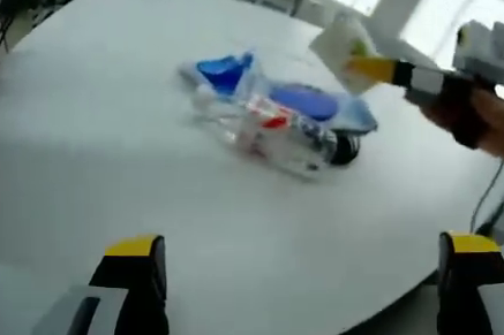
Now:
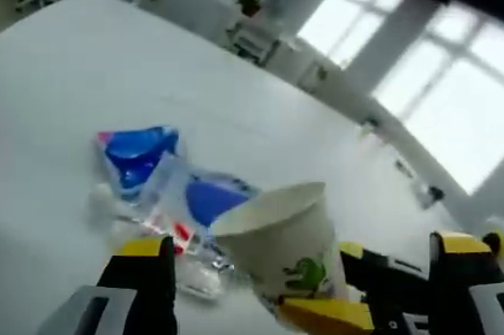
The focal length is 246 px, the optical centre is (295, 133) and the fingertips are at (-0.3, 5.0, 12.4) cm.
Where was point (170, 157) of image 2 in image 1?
[249, 72]
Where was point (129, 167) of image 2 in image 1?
[217, 82]
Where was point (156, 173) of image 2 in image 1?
[242, 82]
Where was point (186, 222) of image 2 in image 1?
[283, 107]
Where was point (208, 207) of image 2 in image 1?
[292, 104]
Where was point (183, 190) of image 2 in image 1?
[268, 94]
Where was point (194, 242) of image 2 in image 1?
[293, 121]
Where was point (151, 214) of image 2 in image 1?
[252, 100]
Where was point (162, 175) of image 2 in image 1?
[247, 83]
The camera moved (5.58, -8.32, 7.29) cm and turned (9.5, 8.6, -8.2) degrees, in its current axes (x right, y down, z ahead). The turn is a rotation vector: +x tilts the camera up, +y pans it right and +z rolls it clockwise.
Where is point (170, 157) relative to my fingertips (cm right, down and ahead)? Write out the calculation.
In image 1: (249, 72)
Lens distortion: too large to triangulate
Depth by eye ≈ 31.4 cm
Right of the camera ≈ -17.7 cm
Down from the camera ≈ 3.3 cm
From the fingertips = (right, down, depth) - fingertips = (-17.7, 3.3, 31.4) - (-0.3, 5.0, 12.4) = (-17.4, -1.7, 19.0) cm
Would closing now pinch that exact spot? no
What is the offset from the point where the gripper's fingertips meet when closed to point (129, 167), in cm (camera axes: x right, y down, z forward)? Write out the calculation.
In image 1: (217, 82)
Lens distortion: too large to triangulate
Depth by eye ≈ 26.2 cm
Right of the camera ≈ -21.4 cm
Down from the camera ≈ 4.4 cm
From the fingertips = (right, down, depth) - fingertips = (-21.4, 4.4, 26.2) - (-0.3, 5.0, 12.4) = (-21.1, -0.6, 13.8) cm
Would closing now pinch that exact spot? no
